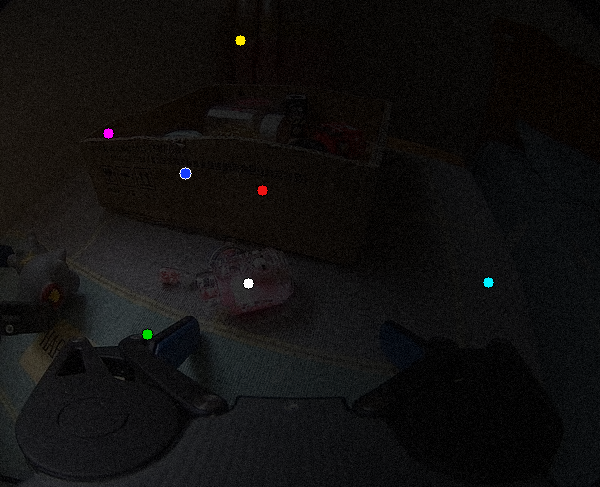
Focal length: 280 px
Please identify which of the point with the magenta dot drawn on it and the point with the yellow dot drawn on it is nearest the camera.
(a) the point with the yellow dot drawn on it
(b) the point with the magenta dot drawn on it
b
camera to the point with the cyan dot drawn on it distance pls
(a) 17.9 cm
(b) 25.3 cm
a
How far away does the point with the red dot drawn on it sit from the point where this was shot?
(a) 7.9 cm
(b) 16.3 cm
b
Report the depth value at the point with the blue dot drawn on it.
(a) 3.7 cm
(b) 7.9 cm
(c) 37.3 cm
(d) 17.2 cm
d
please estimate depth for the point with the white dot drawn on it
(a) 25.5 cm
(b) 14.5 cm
b
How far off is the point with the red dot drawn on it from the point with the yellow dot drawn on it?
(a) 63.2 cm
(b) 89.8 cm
a
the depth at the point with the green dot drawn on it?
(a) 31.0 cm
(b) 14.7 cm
b
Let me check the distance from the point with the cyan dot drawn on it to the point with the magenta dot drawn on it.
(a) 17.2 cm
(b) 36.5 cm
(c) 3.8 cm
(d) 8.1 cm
b
